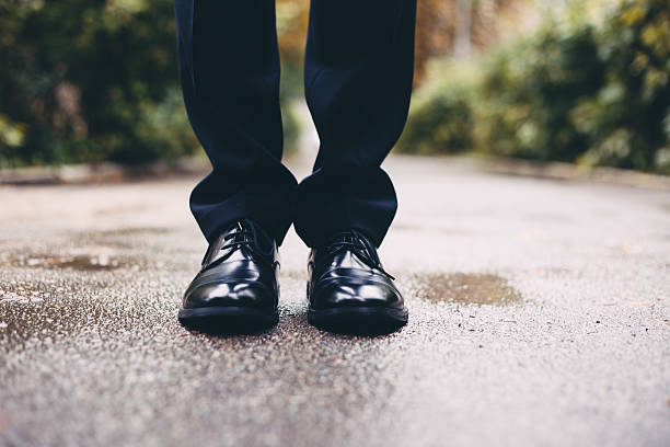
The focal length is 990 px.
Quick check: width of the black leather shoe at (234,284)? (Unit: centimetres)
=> About 12.5 centimetres
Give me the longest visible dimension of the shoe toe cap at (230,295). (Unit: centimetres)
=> About 9.5 centimetres
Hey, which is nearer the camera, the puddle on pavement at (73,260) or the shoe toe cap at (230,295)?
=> The shoe toe cap
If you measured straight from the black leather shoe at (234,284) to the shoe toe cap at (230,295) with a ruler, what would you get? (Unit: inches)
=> About 0.7 inches
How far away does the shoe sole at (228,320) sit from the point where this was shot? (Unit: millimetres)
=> About 1048 millimetres
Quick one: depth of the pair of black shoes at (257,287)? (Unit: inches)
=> About 42.0 inches
